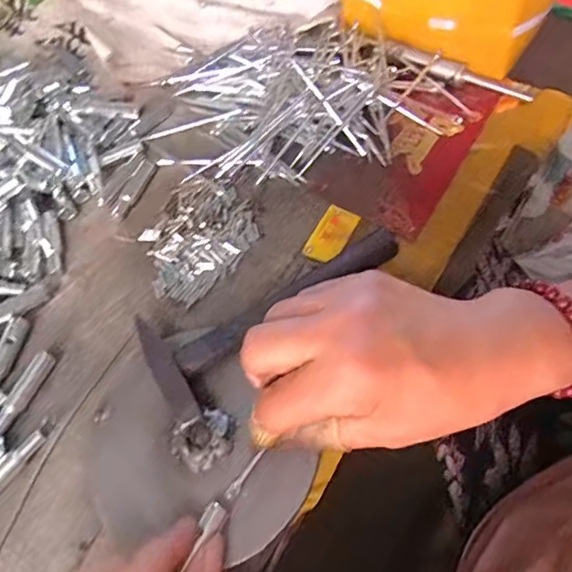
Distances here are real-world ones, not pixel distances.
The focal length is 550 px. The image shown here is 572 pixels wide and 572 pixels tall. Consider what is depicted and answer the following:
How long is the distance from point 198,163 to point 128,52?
151mm

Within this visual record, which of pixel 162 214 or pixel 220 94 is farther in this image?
pixel 220 94

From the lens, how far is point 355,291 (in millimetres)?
278

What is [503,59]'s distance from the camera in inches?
16.20

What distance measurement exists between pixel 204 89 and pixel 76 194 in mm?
136

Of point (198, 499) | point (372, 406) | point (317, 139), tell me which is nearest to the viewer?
point (372, 406)

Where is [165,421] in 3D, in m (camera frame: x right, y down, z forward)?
(-0.068, 0.077, 0.324)

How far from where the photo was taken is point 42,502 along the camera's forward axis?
31.6 cm

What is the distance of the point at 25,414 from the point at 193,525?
0.412 feet

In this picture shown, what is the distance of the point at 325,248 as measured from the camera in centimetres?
37.8

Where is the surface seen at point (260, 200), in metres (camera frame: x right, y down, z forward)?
(-0.019, -0.063, 0.402)

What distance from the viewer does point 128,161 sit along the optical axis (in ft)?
1.374

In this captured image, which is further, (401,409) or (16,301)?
(16,301)

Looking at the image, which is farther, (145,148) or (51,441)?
(145,148)

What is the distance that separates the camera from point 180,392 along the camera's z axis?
12.20 inches

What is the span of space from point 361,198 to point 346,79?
9.8cm

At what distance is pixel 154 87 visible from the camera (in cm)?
45.6

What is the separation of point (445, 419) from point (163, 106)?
1.094 ft

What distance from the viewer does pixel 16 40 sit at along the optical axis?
490 mm

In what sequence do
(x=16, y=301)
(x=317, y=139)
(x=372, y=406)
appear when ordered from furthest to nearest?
(x=317, y=139) > (x=16, y=301) > (x=372, y=406)

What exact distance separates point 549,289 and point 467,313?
0.047 metres

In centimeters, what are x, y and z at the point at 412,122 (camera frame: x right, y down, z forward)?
(9.9, -12.8, 41.6)

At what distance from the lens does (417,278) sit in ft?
1.172
